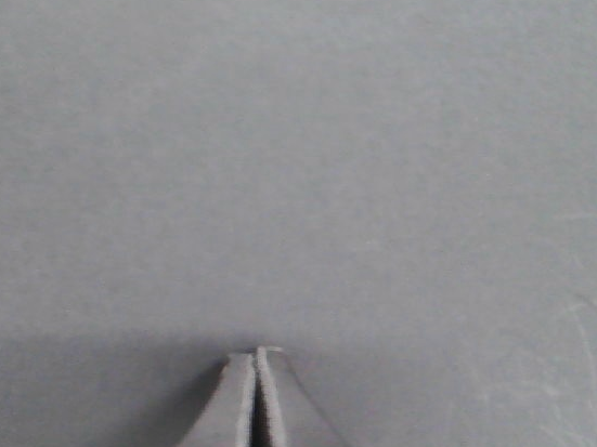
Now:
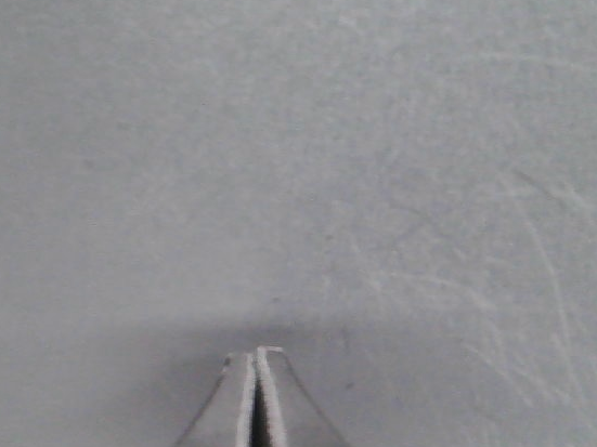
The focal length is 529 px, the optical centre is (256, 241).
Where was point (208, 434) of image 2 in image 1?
on the gripper
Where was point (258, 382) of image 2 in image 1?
on the gripper
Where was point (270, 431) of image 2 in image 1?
on the gripper
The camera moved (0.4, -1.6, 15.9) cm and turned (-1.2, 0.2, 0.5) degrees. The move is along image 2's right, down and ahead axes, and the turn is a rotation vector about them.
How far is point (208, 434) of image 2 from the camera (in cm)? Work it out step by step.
In image 1: it moves with the camera, so can't triangulate
Estimated depth ≈ 7.6 cm
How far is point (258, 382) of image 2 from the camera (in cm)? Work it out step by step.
In image 1: it moves with the camera, so can't triangulate
Estimated depth ≈ 9.5 cm
